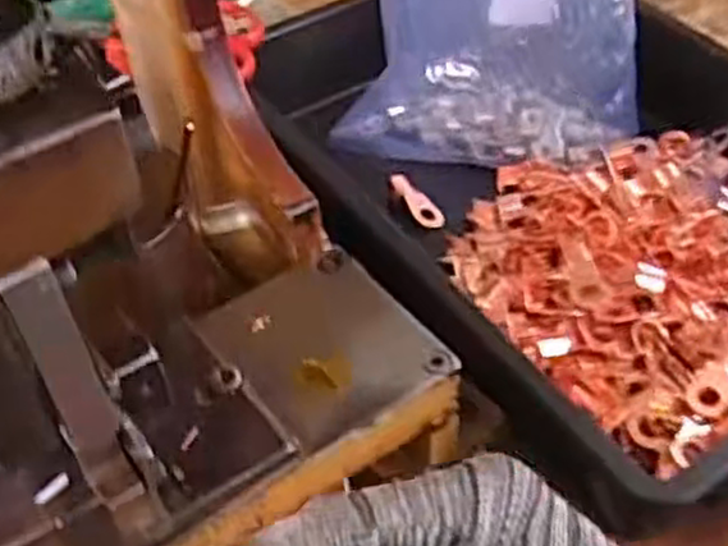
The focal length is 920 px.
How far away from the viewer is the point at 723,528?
0.37m

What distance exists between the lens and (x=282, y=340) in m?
0.35

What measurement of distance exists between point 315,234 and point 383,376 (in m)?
0.08

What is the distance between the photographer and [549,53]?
55.2cm

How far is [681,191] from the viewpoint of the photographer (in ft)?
1.60

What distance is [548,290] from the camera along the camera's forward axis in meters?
0.45

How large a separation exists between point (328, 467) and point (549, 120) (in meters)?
0.29

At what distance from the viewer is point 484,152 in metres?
0.54

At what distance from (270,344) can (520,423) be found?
0.12m

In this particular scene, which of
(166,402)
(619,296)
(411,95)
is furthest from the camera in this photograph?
(411,95)

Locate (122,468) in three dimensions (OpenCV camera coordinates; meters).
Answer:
(-0.075, 0.061, 0.281)

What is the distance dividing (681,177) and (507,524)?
0.33 m

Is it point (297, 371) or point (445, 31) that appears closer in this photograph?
point (297, 371)

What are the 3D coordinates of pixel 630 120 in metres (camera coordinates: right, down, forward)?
(0.152, -0.086, 0.532)

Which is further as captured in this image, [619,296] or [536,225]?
[536,225]

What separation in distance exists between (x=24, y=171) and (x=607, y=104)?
1.337 feet

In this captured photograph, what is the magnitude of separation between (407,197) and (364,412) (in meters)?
0.21

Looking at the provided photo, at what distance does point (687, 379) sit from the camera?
40.4cm

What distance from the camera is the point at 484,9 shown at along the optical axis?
1.876 feet

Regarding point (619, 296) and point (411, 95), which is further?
point (411, 95)

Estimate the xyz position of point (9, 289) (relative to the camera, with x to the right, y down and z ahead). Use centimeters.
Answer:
(-8.1, 0.4, 20.8)

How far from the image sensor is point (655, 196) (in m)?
0.49

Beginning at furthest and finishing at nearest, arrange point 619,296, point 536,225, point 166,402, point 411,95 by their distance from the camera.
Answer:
point 411,95 > point 536,225 > point 619,296 > point 166,402
